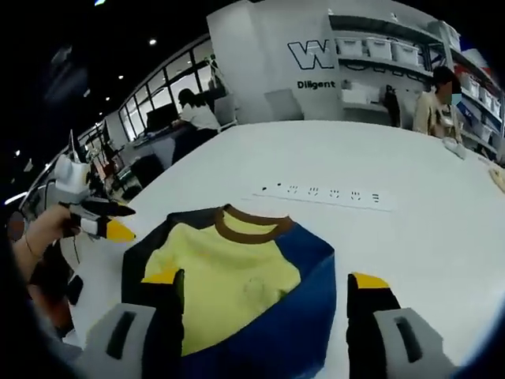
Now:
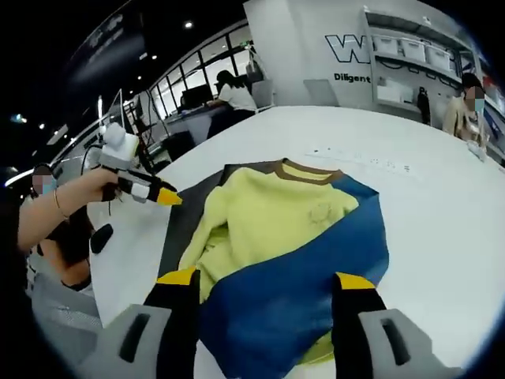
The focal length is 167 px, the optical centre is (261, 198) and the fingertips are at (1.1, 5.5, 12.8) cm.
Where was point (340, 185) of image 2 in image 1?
[285, 243]
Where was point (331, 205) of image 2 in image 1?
[264, 285]
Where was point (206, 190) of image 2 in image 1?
[148, 250]
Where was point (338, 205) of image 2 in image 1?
[272, 286]
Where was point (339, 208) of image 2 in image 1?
[273, 289]
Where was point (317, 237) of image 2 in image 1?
[249, 324]
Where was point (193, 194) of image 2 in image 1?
[140, 250]
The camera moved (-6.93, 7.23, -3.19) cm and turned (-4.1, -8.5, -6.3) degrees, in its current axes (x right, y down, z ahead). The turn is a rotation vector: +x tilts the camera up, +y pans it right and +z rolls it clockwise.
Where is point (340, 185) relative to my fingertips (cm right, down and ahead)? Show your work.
Same point in image 1: (285, 243)
Lens distortion: small
With the camera's turn undone = (285, 243) rotated by (4.1, 8.5, 6.3) degrees = (306, 235)
Disparity in y = 235 − 185 = 50 px
Pixels from centre = 235 − 198 = 37 px
Depth = (focal length × move down − pixels from centre × move ahead) / disparity = (167 × 7.23 − 37 × (-3.19)) / 50 = (1207.41 − (-118.03)) / 50 = 1325.44 / 50 = 26.5 cm
Right of the camera ≈ 13.5 cm
Down from the camera ≈ -2.1 cm
Offset = (right, down, depth) − fingertips = (13.5, -2.1, 26.5) − (1.1, 5.5, 12.8) = (12.4, -7.6, 13.7) cm
Between the fingers? no
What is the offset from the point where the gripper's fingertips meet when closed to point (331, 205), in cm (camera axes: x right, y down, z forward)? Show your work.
Same point in image 1: (264, 285)
Lens distortion: too large to triangulate
Estimated depth ≈ 20.6 cm
Right of the camera ≈ 9.1 cm
Down from the camera ≈ 1.0 cm
Offset = (right, down, depth) − fingertips = (9.1, 1.0, 20.6) − (1.1, 5.5, 12.8) = (8.0, -4.5, 7.8) cm
Between the fingers? no
